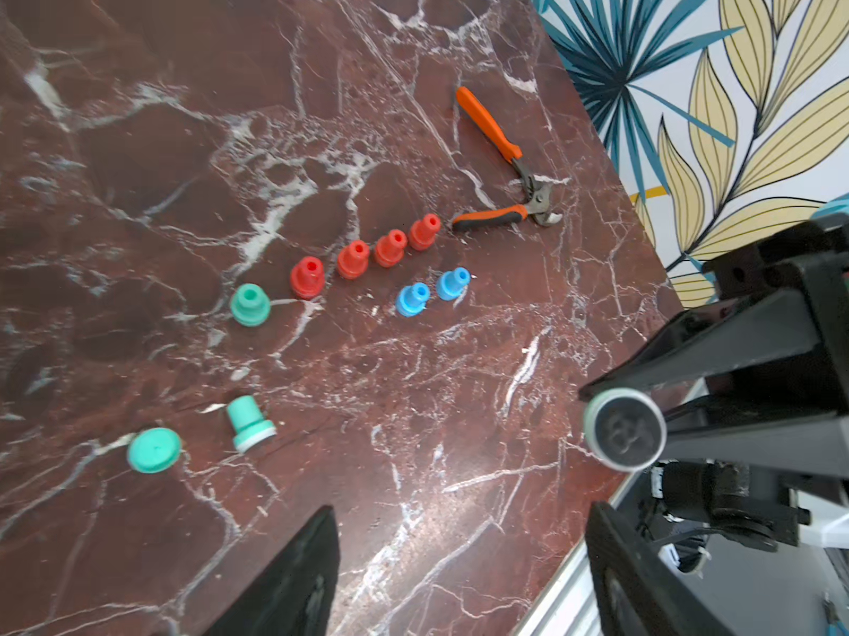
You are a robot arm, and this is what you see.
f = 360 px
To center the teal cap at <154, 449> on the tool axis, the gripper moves 21 cm left and 9 cm down.
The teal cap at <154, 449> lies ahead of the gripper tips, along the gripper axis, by 11 cm.
